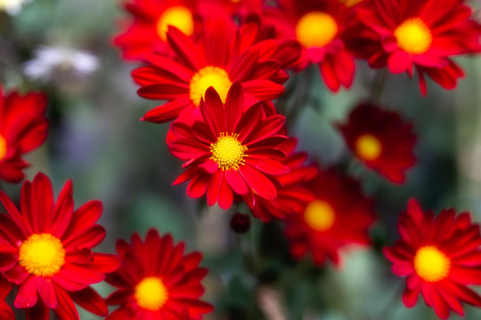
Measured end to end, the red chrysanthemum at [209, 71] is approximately 0.05 m.
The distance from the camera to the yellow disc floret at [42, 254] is 0.29 m.
